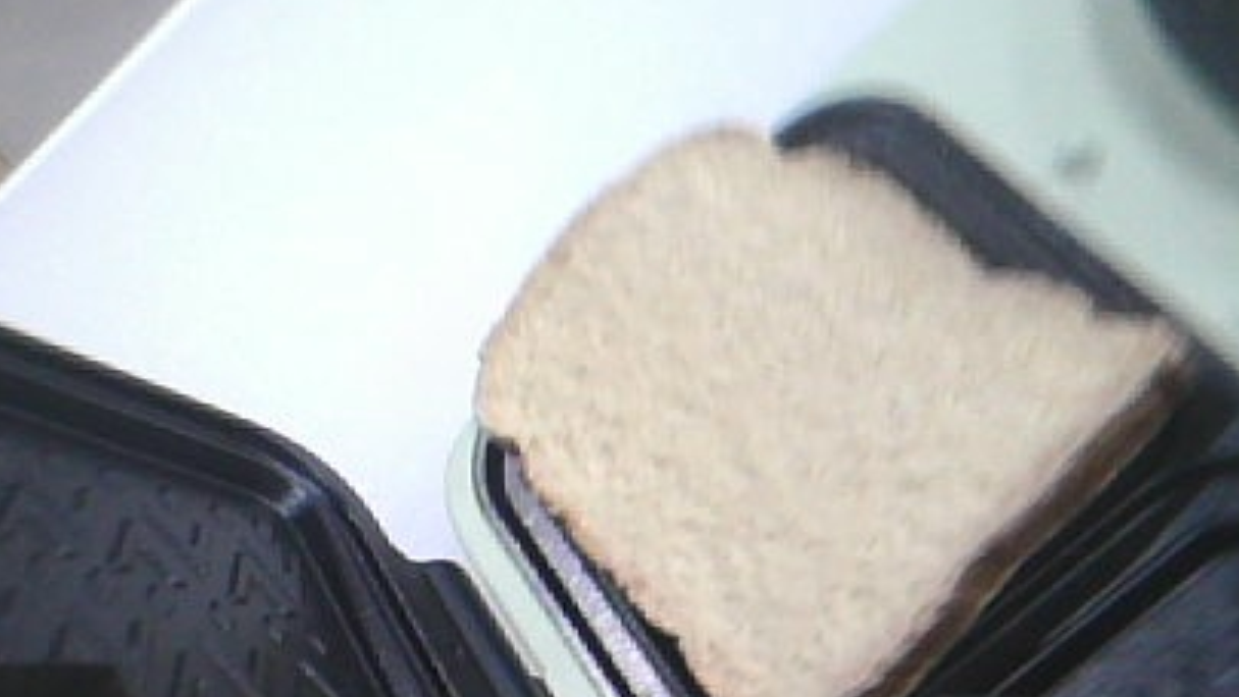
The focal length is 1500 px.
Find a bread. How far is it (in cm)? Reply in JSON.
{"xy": [809, 423], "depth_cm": 30.6}
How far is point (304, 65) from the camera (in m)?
0.575
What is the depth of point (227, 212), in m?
0.564
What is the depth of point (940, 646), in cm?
28.5
